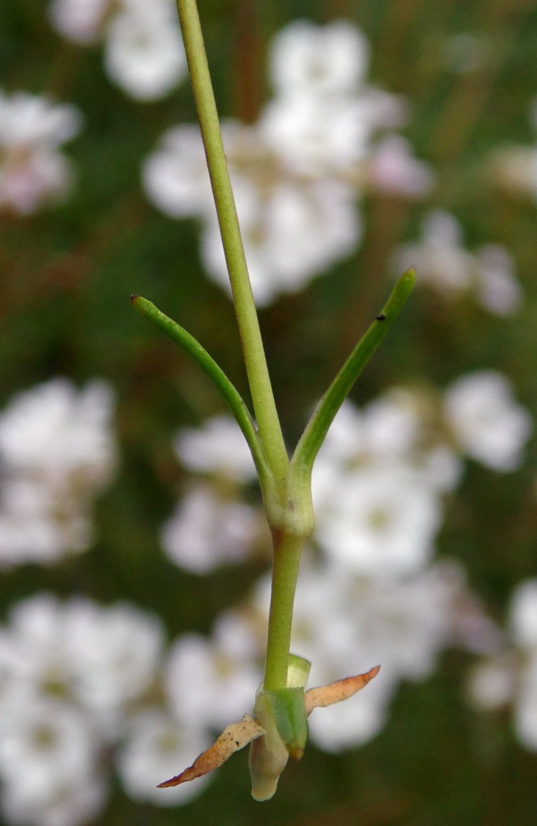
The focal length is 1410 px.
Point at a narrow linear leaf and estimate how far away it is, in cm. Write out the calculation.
Position in the image: (349, 375)
Endpoints: (295, 469), (414, 269)
Size in the image = sqrt((414 - 295)^2 + (469 - 269)^2) = 233 px
Real size ≈ 1.6 cm
Depth = focal length * real size / size in the image = 1410 * 1.6 / 233 = 9.7 cm
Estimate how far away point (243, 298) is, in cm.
10.1
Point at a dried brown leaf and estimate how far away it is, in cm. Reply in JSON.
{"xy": [219, 750], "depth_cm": 9.6}
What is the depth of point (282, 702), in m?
0.094
